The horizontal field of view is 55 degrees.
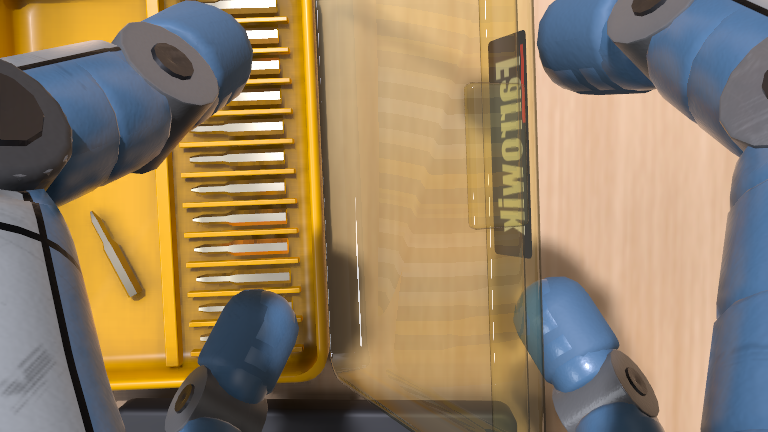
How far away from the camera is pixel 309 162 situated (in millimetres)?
208

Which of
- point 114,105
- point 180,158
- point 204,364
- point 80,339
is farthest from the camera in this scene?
point 180,158

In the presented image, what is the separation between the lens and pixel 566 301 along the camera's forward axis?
0.441ft

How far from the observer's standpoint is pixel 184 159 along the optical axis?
222mm

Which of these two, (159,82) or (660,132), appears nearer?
(159,82)

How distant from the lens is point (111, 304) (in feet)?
0.733

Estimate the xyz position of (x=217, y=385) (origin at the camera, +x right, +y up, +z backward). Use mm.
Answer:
(-30, -30, -131)

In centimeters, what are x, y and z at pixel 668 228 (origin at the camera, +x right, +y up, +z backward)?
(8.8, -0.4, -22.5)

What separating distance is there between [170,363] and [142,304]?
0.020 m

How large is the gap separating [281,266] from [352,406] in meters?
0.047

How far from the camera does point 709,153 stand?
224 millimetres

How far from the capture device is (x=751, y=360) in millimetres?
50

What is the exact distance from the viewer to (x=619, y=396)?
0.126 meters

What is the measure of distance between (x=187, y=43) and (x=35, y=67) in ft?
0.083

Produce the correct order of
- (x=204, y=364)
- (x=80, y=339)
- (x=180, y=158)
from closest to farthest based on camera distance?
(x=80, y=339) < (x=204, y=364) < (x=180, y=158)

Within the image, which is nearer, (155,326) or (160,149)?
(160,149)

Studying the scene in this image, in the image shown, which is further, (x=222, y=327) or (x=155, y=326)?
(x=155, y=326)

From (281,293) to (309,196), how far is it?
3.0 centimetres

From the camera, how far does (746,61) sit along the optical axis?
2.67 inches

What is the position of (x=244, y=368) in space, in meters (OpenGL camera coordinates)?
(-0.025, -0.028, -0.133)

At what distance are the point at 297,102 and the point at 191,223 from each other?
0.049m

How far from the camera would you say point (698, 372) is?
0.747ft
